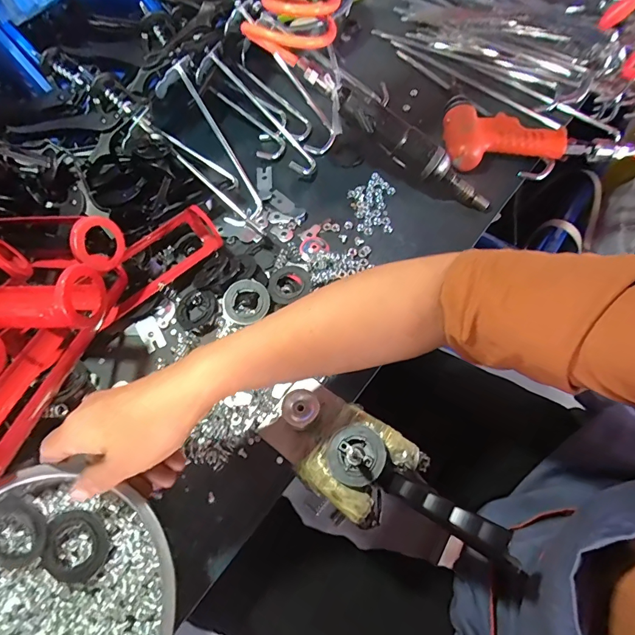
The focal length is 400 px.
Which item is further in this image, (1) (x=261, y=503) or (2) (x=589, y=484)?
(2) (x=589, y=484)

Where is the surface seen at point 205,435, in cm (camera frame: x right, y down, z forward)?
(-10.6, 11.1, 38.0)

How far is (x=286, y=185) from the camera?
1.731 ft

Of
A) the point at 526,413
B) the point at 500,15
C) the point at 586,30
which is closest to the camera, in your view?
the point at 526,413

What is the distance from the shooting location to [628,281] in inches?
8.61

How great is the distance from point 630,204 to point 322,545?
0.74m

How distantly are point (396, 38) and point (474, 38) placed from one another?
12.7 centimetres

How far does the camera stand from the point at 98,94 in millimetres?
507

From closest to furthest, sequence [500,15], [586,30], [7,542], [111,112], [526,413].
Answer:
[7,542] < [526,413] < [111,112] < [586,30] < [500,15]

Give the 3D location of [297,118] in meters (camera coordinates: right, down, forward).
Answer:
(-0.030, -0.290, 0.590)

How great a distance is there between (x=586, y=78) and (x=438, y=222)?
1.102 ft

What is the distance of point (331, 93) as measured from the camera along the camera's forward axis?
0.45 meters

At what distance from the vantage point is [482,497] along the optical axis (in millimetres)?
440

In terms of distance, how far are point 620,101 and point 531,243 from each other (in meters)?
0.24

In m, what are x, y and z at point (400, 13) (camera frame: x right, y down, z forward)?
(0.148, -0.543, 0.723)

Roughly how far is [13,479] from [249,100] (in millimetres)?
517

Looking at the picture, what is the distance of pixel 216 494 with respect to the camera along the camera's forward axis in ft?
1.18

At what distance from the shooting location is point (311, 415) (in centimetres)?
36.4

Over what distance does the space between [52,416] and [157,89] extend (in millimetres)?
412

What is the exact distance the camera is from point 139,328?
44.8 cm

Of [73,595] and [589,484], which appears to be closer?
[73,595]

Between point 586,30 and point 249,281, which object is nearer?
point 249,281

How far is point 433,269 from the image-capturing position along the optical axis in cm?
31.0
